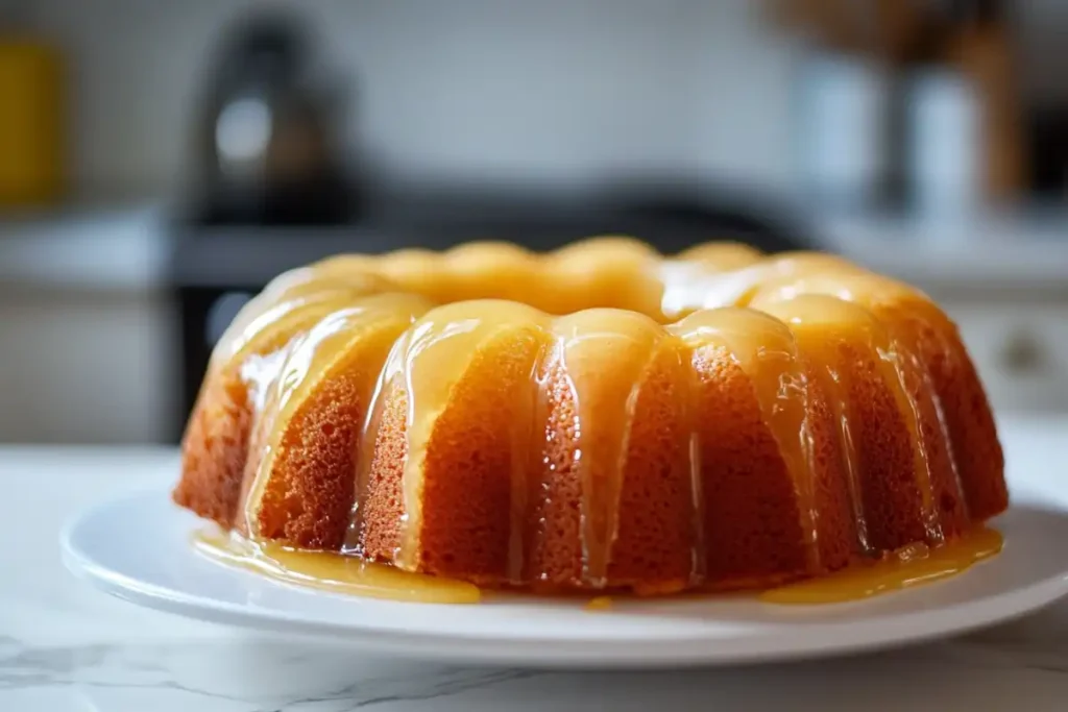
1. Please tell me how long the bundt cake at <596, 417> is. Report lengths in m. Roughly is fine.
0.24
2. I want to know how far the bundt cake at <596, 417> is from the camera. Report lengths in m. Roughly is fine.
0.61
